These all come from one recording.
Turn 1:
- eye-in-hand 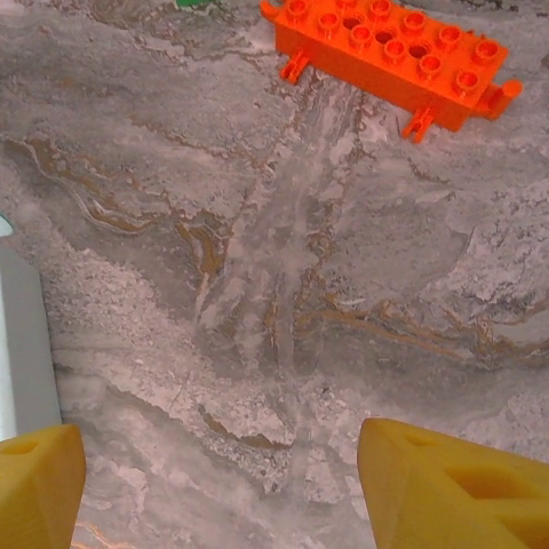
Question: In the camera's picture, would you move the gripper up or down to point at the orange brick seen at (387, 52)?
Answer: Head up to aim at the orange brick seen at (387, 52).

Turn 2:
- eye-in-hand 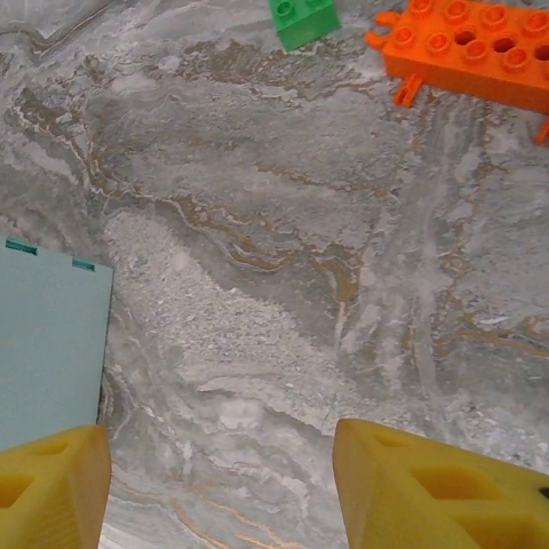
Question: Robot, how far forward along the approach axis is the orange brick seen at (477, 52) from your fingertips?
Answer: Close to 14 cm.

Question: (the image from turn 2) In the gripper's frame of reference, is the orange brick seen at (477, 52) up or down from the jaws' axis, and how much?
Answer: I'd say 8 cm up.

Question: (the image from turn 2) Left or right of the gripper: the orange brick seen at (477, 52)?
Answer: Should be right.

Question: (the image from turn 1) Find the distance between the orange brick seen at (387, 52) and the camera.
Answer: Roughly 19 cm.

